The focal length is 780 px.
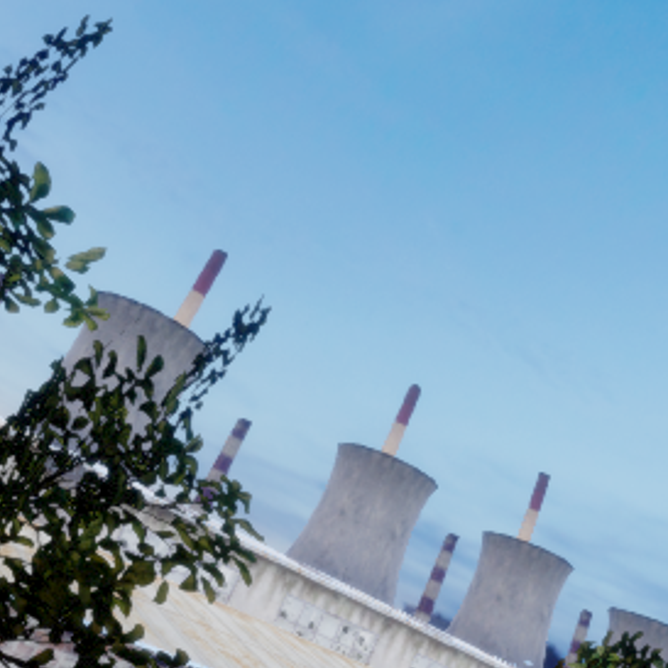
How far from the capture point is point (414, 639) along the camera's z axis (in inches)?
1525

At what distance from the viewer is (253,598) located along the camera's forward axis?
34.9 m

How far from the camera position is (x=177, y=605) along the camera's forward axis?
14366 millimetres

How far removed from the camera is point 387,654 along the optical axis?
37.9 metres

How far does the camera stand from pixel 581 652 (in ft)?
33.3

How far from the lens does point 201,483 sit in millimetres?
5639

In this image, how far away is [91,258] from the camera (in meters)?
4.50

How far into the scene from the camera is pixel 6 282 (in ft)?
17.2

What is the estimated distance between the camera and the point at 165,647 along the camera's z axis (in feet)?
35.6
